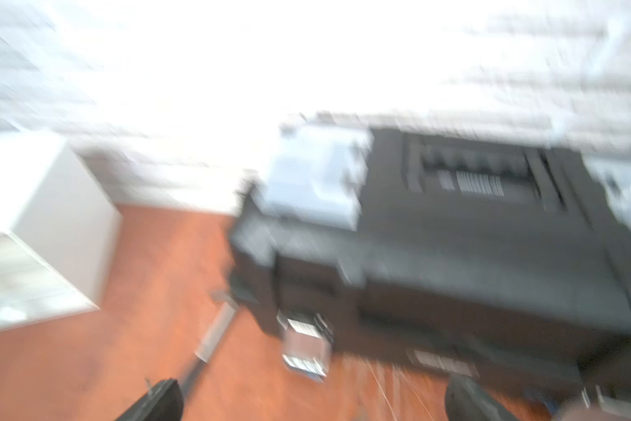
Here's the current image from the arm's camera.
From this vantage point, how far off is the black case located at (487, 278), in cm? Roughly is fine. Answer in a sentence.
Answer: It's roughly 19 cm from the lens.
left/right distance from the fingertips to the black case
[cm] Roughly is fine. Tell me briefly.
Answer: Probably 12 cm right.
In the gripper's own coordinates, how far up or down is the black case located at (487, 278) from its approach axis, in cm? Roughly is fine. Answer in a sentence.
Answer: It's 2 cm down in the gripper's frame.
